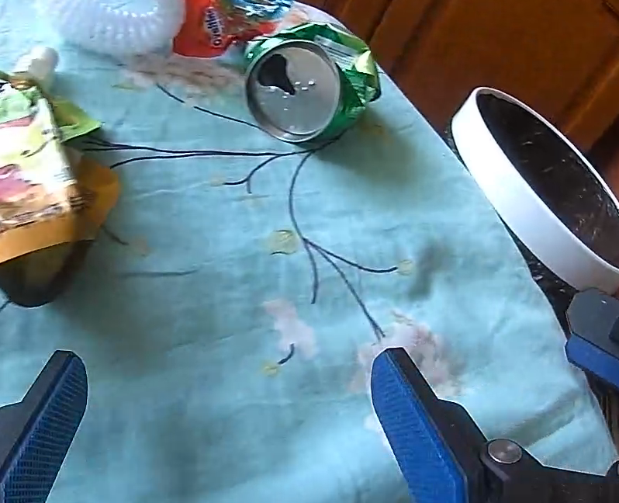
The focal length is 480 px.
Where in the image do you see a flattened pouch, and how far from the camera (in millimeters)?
(5, 182), 116 millimeters

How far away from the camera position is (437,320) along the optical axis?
21.1 cm

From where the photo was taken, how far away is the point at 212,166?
0.21m

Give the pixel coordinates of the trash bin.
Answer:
(547, 197)

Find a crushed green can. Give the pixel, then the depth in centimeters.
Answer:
(307, 81), 22.7 centimeters

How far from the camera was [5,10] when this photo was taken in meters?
0.22

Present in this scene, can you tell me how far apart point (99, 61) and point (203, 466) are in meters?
0.21

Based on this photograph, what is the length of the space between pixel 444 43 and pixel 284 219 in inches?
27.21

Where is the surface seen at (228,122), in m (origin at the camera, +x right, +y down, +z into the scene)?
(-0.040, -0.065, 0.234)

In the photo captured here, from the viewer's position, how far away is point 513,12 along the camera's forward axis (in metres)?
0.68

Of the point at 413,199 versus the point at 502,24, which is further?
the point at 502,24

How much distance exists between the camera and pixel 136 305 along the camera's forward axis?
0.499 feet

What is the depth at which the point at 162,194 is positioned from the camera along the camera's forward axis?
0.614 feet

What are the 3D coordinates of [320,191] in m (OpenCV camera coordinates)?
(0.006, -0.029, 0.230)

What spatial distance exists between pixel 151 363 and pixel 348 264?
3.87 inches

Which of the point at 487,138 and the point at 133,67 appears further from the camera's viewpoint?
the point at 487,138

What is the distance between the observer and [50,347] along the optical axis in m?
0.13

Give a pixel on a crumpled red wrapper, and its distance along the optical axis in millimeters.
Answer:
[229,10], 253 millimeters

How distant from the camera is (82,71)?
212 mm

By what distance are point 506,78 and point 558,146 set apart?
0.40 meters

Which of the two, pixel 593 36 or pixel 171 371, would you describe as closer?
pixel 171 371
